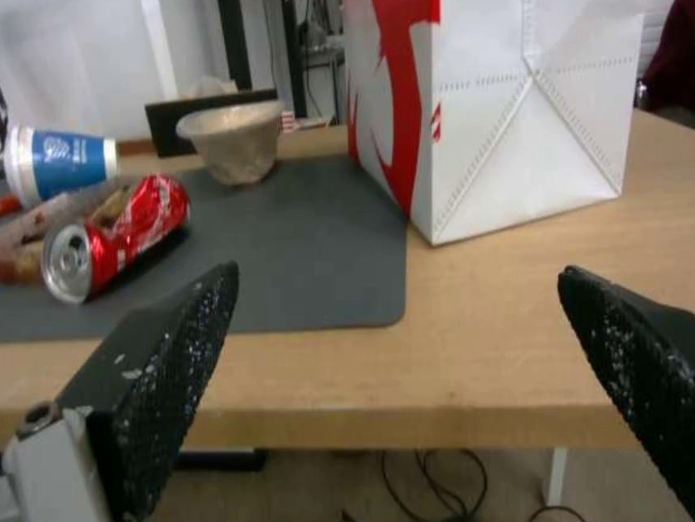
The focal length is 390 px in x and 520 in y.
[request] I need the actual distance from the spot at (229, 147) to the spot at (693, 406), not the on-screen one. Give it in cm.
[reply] ~48.2 centimetres
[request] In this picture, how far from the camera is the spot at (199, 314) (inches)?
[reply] That's 3.9 inches.
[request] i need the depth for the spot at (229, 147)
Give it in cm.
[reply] 48.6 centimetres or so.
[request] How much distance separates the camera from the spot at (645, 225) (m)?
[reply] That's 0.303 metres.
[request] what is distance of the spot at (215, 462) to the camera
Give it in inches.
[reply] I'd estimate 47.6 inches.
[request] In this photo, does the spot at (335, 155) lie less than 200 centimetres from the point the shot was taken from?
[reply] yep
